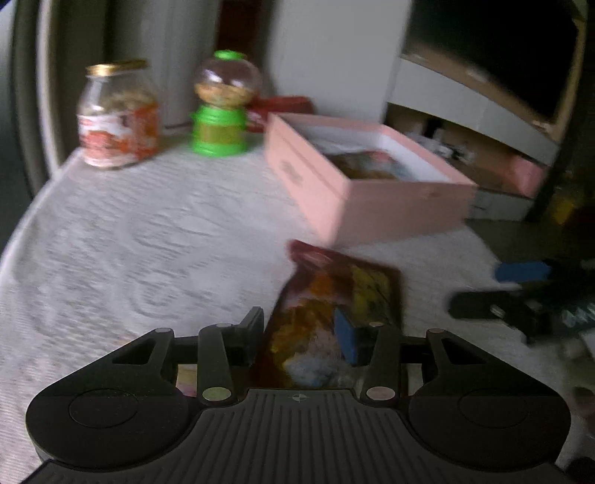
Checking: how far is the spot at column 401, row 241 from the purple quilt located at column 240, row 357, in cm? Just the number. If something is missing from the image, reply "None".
None
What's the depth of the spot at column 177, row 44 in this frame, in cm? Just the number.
51.9
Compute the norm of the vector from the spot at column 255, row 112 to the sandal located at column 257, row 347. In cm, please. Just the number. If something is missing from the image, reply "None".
None
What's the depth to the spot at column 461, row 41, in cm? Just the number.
91.4
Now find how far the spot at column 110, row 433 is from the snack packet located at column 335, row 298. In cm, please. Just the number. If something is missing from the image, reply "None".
16.2
